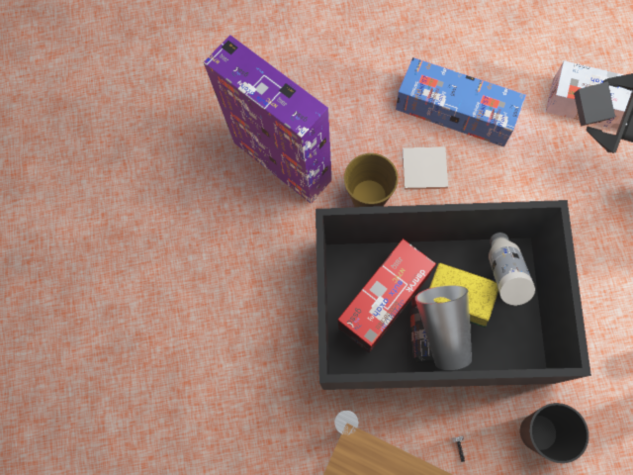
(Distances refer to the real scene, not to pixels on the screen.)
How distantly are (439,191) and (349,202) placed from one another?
163 mm

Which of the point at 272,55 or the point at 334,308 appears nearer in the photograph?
the point at 334,308

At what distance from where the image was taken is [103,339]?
1140mm

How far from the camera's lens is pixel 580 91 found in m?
1.002

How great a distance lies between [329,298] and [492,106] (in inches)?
17.21

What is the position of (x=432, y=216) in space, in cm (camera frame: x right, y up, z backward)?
(17.9, 3.3, -102.5)

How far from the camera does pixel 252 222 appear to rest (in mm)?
1189

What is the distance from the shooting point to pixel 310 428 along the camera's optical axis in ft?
3.561

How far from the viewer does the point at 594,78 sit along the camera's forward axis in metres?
1.167

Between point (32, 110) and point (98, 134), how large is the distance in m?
0.143

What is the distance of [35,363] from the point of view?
3.720ft

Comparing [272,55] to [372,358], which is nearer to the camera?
[372,358]

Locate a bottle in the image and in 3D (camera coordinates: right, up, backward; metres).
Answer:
[509,270], at (0.283, -0.048, -0.971)

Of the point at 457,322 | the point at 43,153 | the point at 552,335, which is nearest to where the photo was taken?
the point at 457,322

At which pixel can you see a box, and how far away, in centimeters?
(386, 295), 104.1 centimeters

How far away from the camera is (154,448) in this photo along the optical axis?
1087mm

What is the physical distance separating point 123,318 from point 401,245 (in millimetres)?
495

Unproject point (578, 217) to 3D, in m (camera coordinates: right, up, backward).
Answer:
(0.460, 0.036, -1.167)

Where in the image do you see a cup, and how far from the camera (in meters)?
[556,432], 1.063 meters

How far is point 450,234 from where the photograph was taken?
1121 mm
